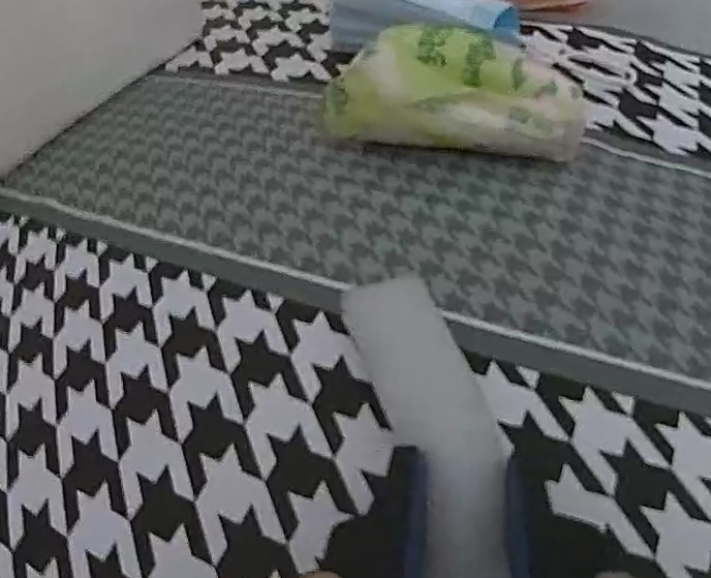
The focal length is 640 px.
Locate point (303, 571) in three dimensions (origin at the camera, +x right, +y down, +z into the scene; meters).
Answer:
(-0.012, 0.057, 0.120)

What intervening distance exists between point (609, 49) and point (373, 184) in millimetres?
171

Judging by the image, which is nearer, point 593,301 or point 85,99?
point 593,301

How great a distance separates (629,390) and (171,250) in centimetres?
14.4

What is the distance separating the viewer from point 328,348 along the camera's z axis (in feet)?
0.536

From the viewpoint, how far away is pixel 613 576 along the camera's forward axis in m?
0.074

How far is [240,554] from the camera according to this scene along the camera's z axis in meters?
0.124

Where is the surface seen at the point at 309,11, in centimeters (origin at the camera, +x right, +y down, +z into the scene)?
(-3.3, -16.7, 35.9)

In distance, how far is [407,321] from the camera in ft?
0.498

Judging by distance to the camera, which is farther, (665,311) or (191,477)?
(665,311)

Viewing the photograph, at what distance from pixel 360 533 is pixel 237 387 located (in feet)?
0.234

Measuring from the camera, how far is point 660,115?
24.0cm

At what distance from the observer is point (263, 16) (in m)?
0.363

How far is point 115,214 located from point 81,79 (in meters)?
0.103

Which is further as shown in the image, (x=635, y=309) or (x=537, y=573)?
(x=635, y=309)

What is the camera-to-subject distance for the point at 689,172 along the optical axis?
20.9 cm

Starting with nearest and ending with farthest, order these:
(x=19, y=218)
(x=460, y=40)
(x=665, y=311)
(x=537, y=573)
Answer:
(x=537, y=573) < (x=665, y=311) < (x=460, y=40) < (x=19, y=218)

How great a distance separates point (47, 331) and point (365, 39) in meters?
0.202

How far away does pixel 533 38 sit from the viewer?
0.304 m

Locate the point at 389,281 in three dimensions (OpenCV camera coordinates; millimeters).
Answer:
(9, -2, 165)

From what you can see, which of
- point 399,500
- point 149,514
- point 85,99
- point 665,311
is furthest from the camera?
point 85,99

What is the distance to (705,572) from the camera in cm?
10.7

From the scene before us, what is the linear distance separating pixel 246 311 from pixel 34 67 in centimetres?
17.3
